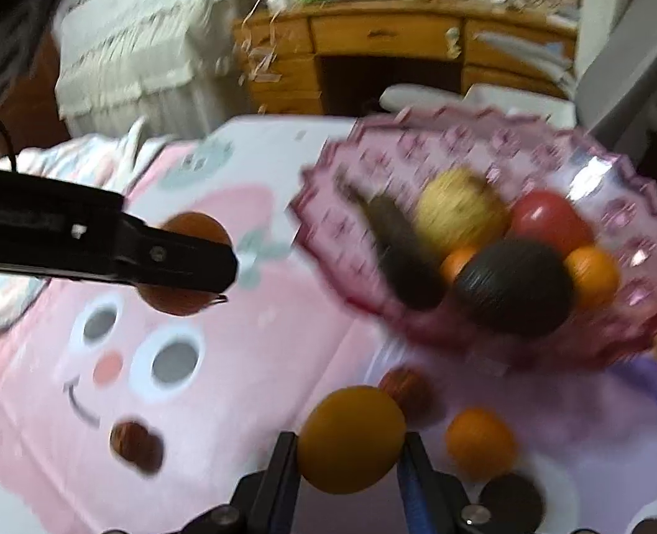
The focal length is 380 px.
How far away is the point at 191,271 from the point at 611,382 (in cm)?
25.1

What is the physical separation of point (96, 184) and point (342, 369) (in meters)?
0.878

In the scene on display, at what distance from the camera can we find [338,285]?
189 mm

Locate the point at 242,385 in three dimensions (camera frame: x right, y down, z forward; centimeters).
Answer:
(-5.8, 7.7, 23.9)

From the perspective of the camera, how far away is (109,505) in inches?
7.50

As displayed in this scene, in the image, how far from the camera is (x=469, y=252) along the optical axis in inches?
9.28

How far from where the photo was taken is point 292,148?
453 millimetres

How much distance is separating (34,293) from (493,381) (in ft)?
2.573

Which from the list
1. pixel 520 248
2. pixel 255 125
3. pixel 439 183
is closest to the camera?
pixel 520 248

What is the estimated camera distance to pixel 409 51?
3.321 ft

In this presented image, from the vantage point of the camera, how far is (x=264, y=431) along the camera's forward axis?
0.214 meters

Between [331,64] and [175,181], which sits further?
[331,64]

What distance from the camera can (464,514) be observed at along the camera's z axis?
6.4 cm

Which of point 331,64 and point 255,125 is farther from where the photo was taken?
point 331,64

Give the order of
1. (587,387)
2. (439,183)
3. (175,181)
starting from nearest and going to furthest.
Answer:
(587,387) → (439,183) → (175,181)

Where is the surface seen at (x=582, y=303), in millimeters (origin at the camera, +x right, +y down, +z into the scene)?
(146, 14, 185)

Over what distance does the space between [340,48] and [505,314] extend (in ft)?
3.985

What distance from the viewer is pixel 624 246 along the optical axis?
221 mm

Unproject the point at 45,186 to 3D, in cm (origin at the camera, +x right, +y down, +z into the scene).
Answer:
(-5.7, -2.0, 6.1)

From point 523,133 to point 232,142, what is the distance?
1.200 feet

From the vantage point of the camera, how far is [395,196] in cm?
31.0

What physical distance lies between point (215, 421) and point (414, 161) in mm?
263

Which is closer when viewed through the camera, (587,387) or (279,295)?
(587,387)
